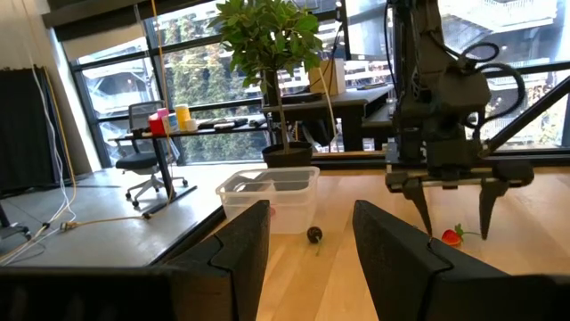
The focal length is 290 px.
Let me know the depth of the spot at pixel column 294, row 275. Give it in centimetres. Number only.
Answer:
39.2
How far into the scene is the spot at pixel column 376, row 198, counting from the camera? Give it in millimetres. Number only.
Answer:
591
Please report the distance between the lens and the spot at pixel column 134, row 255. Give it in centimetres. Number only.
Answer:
205.4
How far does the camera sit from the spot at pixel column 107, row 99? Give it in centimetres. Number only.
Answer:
380.3
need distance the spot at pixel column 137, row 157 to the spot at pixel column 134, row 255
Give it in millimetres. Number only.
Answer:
1305
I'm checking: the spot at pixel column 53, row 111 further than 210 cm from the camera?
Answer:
yes
